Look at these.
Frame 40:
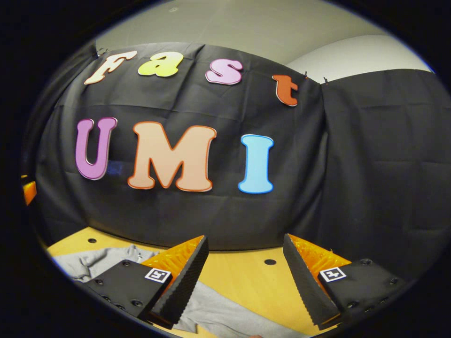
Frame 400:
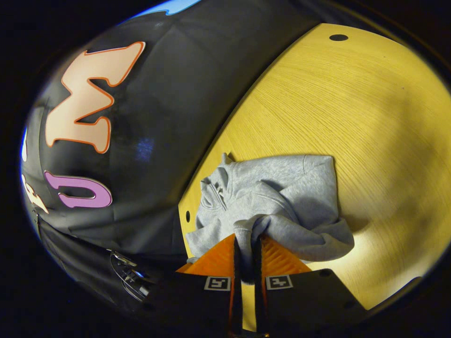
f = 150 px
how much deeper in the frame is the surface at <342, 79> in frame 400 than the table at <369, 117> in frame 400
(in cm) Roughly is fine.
3 centimeters.

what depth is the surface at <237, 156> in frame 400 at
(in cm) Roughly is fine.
That's 39 centimeters.

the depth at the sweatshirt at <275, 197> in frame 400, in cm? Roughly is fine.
Roughly 19 centimeters from the viewpoint.

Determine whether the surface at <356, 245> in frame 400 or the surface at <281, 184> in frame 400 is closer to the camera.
The surface at <356, 245> in frame 400, it seems.

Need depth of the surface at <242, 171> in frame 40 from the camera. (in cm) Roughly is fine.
That's 70 centimeters.

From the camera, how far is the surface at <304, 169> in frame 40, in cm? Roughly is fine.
That's 74 centimeters.

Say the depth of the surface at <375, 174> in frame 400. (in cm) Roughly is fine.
The depth is 11 centimeters.

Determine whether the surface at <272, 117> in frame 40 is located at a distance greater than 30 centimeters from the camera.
yes

